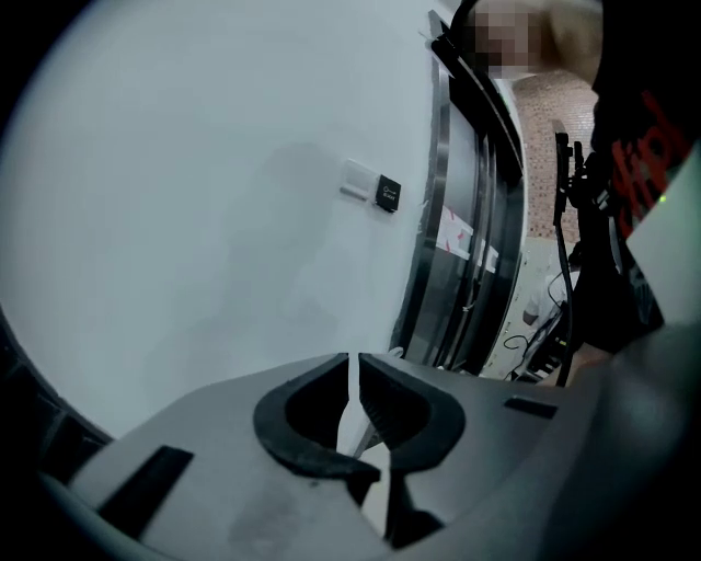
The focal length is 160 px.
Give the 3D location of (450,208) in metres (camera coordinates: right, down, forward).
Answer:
(0.627, -0.449, 0.913)

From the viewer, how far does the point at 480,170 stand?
3.371 feet

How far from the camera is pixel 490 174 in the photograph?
3.579 feet

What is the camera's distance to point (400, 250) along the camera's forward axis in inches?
19.84

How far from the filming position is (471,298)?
1.248 m

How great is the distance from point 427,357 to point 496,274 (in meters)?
1.534

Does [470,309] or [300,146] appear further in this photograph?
[470,309]

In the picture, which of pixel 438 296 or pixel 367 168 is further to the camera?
pixel 438 296

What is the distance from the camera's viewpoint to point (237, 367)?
324 mm

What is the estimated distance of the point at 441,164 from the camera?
18.72 inches

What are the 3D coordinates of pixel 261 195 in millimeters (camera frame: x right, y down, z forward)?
(-181, -168, 286)

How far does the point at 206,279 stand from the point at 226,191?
0.582ft

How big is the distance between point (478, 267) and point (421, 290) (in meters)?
1.098

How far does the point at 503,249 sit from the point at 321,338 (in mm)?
2442

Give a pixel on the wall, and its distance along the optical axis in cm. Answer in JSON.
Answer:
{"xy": [218, 218], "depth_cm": 25.6}

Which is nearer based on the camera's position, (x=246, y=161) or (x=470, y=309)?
(x=246, y=161)

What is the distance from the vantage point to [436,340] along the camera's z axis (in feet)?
3.978

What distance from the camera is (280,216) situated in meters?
0.316
